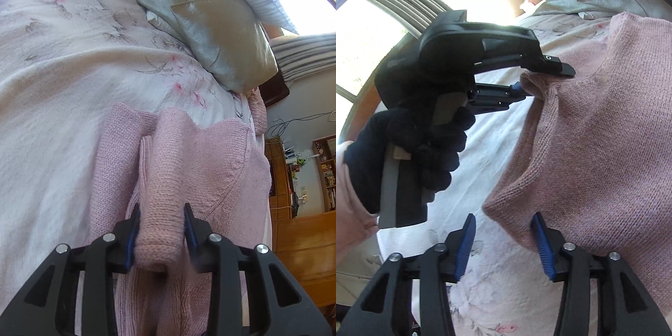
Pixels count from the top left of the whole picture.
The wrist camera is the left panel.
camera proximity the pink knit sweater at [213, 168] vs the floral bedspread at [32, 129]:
the floral bedspread
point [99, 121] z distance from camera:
13.5 centimeters
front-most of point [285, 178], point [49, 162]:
point [49, 162]
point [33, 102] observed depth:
8.2 centimeters
